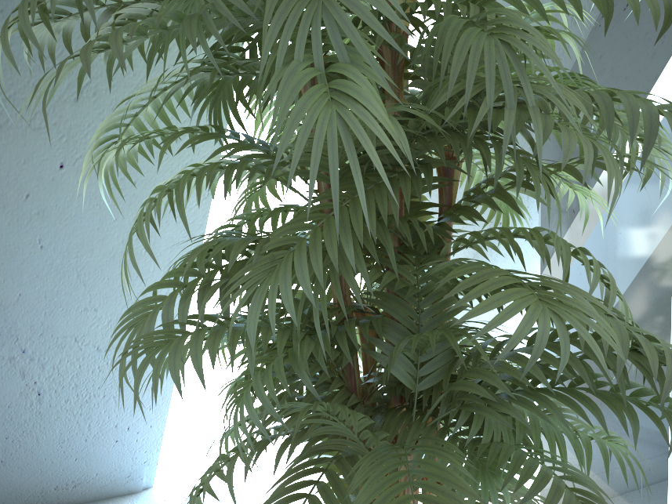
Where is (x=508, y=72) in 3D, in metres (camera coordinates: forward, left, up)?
(0.62, -0.15, 0.16)

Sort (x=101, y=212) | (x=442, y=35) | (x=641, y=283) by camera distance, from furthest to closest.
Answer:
(x=641, y=283), (x=101, y=212), (x=442, y=35)

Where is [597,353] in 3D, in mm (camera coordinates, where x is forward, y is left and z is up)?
(621, -234, -91)

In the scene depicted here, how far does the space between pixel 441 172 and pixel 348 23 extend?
0.39m

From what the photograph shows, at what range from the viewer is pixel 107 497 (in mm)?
2686

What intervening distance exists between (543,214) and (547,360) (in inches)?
63.0

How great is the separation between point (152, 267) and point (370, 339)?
4.03ft

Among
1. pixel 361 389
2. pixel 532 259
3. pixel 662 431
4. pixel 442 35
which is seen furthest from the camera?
pixel 532 259

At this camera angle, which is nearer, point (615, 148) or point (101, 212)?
point (615, 148)

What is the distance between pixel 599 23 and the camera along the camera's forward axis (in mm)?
2124

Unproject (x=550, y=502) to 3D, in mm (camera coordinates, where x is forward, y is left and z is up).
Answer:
(762, -236, -277)

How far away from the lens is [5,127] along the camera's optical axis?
62.6 inches

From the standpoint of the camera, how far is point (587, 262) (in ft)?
2.99

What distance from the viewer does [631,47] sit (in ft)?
6.66

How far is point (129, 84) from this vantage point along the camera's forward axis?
165 cm

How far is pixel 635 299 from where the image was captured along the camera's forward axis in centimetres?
206

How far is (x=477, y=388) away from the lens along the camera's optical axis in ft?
2.83

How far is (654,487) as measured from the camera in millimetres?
2029

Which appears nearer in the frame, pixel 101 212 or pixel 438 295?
pixel 438 295

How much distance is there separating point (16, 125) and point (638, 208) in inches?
66.1

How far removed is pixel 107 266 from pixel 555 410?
4.77ft

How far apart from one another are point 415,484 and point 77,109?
4.14 feet
